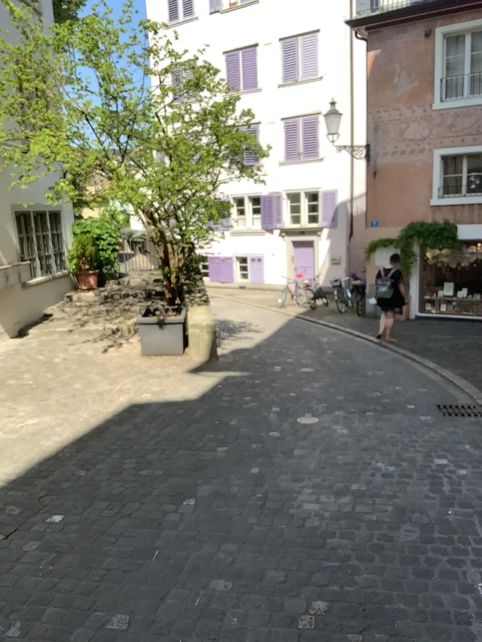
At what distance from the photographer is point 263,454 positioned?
4059mm

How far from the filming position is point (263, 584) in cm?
244

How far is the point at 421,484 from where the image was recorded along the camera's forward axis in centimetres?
342

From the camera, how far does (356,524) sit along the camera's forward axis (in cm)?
294

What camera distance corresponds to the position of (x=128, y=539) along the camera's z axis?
289cm

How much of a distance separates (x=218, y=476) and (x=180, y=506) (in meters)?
0.48

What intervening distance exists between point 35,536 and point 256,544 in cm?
122

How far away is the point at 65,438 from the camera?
15.0 ft

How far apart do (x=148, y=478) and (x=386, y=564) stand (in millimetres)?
1729

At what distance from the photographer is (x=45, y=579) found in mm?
2557

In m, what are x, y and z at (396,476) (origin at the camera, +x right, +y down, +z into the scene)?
(1.01, 1.03, 3.55)

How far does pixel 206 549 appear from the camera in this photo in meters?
2.76

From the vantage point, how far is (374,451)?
4.02 metres

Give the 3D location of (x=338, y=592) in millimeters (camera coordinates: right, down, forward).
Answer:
(421, 1186, 2354)

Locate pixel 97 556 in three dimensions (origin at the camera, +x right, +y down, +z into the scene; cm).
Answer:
(-73, 120, 273)
